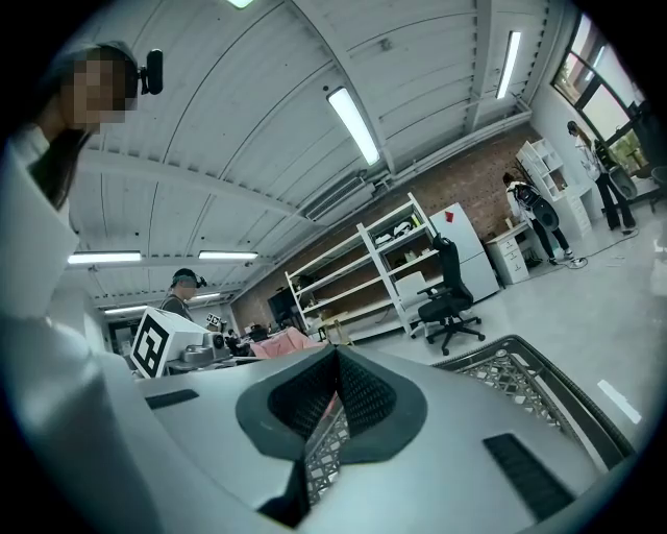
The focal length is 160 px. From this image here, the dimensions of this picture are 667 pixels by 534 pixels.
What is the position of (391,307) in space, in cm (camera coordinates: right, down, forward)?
(108.2, 77.0, 298.4)

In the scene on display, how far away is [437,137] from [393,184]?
1347 millimetres

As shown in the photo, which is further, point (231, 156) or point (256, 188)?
point (256, 188)

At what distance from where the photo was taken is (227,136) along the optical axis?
1.169m

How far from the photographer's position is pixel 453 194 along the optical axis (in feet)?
7.871

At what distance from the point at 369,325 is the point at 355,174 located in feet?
9.065

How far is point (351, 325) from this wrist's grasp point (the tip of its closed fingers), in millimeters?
3501

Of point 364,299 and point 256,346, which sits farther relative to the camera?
point 364,299

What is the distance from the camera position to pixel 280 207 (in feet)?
8.178

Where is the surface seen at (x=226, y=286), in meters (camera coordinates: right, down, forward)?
(-3.647, 0.598, 4.607)

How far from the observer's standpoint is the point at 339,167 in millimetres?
2309

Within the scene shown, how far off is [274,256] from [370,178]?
323.2 cm

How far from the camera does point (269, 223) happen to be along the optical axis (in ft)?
9.652

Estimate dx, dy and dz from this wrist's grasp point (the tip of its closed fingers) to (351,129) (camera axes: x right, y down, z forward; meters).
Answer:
(0.168, -1.531, 1.257)

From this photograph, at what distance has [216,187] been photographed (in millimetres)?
1517

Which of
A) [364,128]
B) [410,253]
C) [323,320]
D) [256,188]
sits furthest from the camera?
[323,320]

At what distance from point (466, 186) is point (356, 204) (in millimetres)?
2191

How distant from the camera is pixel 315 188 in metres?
2.571

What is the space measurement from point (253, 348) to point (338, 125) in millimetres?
2817

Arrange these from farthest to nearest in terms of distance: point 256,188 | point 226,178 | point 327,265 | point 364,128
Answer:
point 327,265
point 256,188
point 226,178
point 364,128

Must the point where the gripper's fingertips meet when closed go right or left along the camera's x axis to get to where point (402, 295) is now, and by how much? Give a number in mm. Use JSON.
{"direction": "right", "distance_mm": 1007}

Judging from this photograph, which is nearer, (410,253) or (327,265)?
(410,253)

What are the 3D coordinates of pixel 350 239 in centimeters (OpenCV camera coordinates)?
(24.4, -50.1, 269.8)

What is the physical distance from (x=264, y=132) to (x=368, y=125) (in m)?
1.255

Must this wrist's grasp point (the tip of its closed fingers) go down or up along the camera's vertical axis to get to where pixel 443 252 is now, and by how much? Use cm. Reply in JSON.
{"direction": "up", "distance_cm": 22.6}

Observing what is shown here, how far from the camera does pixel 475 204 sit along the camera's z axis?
2219mm

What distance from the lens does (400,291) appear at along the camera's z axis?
2299 mm
